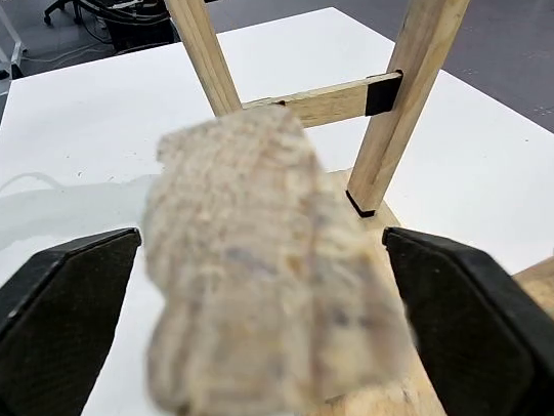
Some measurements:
So how far is point (x=449, y=6) from point (x=524, y=135) in meters? -> A straight line from point (x=449, y=6) to point (x=524, y=135) would be 0.333 meters long.
how much further back is point (x=524, y=135) compared to point (x=115, y=283)
(Unit: meters) -> Along the optical axis, point (x=524, y=135) is offset behind point (x=115, y=283) by 0.325 meters.
I need to know which of point (x=102, y=268) and point (x=553, y=148) is farther from the camera. -> Of point (x=102, y=268) and point (x=553, y=148), the one farther from the camera is point (x=553, y=148).
Point (x=122, y=273) nearer to the lens than point (x=449, y=6)? True or false? -> true
